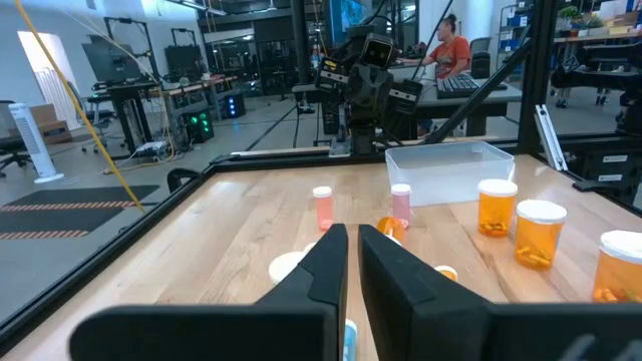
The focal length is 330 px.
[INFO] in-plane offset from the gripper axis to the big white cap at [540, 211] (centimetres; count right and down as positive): (+21.8, +8.8)
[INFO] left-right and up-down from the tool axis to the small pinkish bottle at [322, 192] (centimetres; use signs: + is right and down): (-1.3, +11.3)
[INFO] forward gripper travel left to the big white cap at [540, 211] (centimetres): 21.4
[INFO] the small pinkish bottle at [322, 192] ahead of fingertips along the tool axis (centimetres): 33.3
